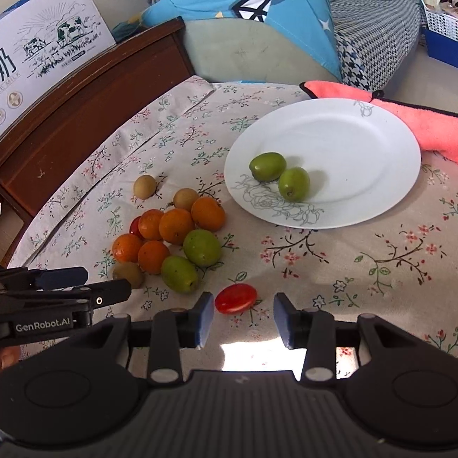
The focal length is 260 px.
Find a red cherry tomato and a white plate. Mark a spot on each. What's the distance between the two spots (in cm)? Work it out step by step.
Red cherry tomato: pixel (235, 299), depth ~ 18.0 cm
White plate: pixel (350, 141), depth ~ 25.0 cm
Offset across the image ~ 18.8 cm
Depth offset = 25.0 - 18.0 = 7.0 cm
Distance = sqrt(offset across the image**2 + depth offset**2) = sqrt(18.8**2 + 7.0**2) = 20.1 cm
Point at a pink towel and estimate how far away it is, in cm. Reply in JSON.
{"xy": [456, 134], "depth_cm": 17.8}
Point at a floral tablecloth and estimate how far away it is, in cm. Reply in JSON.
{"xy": [404, 281], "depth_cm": 16.3}
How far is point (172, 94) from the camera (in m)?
0.438
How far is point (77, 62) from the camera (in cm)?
33.0
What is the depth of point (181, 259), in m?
0.207
